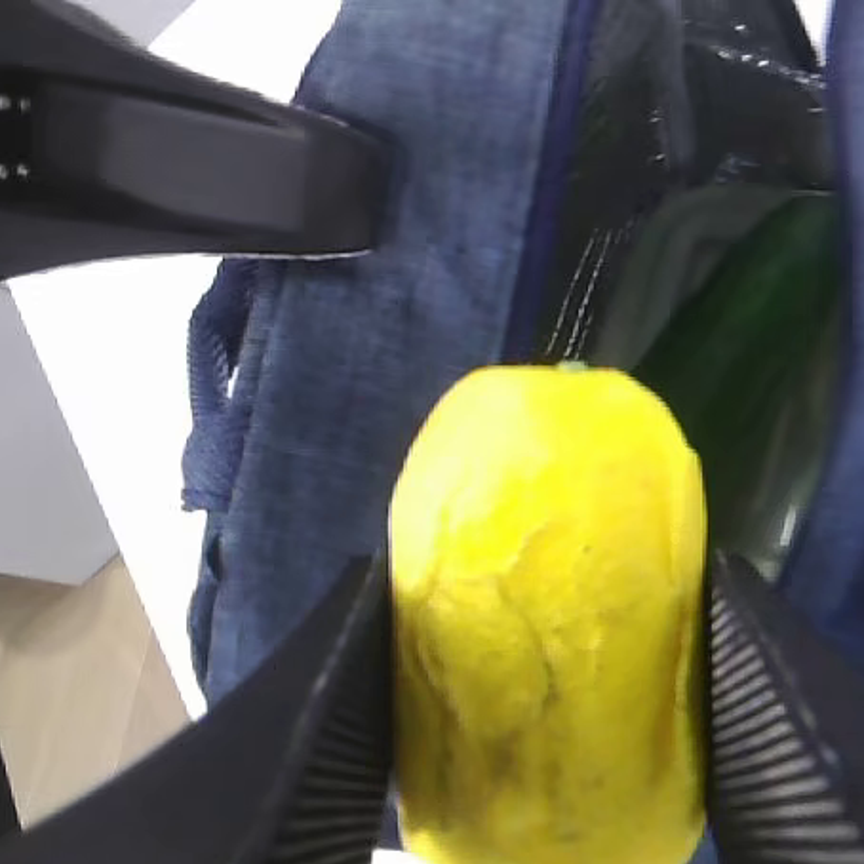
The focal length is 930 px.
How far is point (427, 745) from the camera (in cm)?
10.2
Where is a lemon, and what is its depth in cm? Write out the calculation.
Position in the image: (549, 630)
Edges: (394, 638), (699, 638)
Size in the image = 699 − 394 = 305 px
Physical size ≈ 3.4 cm
Depth = focal length × physical size ÷ size in the image = 930 × 3.4 ÷ 305 = 10.4 cm
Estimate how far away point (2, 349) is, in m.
1.11
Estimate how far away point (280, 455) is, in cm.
18.3
